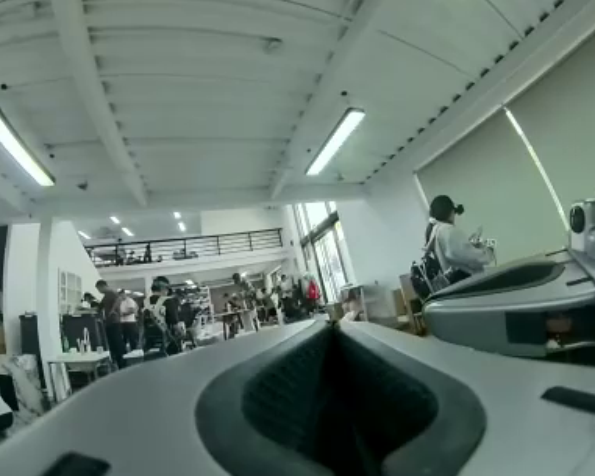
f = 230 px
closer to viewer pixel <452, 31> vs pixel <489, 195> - Pixel <452, 31>.
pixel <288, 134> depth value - 282 cm.
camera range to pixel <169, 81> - 171 cm.
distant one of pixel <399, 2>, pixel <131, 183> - Pixel <131, 183>.
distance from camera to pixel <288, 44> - 159 cm.
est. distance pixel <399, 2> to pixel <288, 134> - 191 cm.
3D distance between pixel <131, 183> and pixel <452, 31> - 404 cm.
